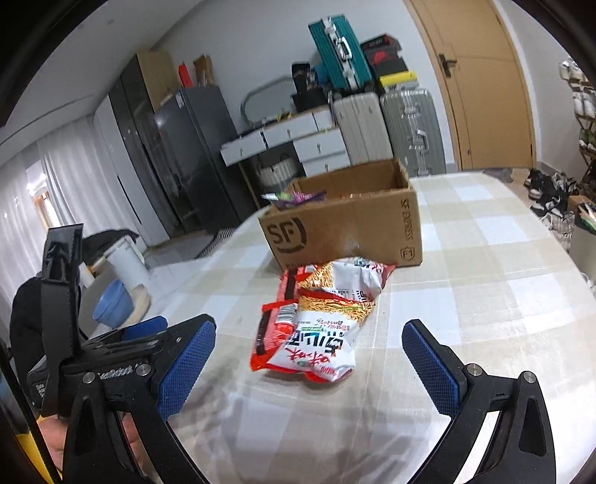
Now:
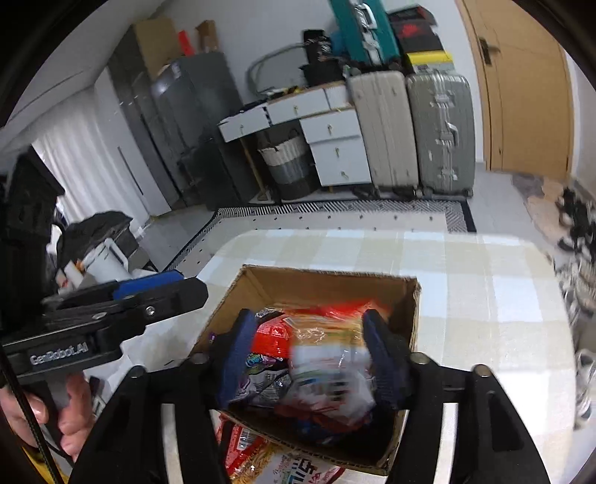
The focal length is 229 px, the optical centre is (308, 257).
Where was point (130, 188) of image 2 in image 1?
[128, 218]
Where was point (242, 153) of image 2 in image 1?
[241, 177]
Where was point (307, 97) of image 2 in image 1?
[298, 121]
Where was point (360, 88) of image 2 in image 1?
[342, 110]
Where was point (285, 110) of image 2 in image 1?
[280, 134]
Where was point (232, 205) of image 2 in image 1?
[233, 225]
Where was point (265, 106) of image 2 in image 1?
[261, 131]
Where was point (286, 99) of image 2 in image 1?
[280, 123]
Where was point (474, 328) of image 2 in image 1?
[445, 204]
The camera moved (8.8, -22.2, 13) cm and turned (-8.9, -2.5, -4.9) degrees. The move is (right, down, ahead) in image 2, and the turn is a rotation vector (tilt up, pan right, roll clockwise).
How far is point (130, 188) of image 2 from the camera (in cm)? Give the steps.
Match in image 1: (128, 218)
Lens distortion: too large to triangulate
Depth ≈ 261.5 cm
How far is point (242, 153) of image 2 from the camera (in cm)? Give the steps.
Match in image 1: (241, 177)
Lens distortion: too large to triangulate
Depth ≈ 180.2 cm
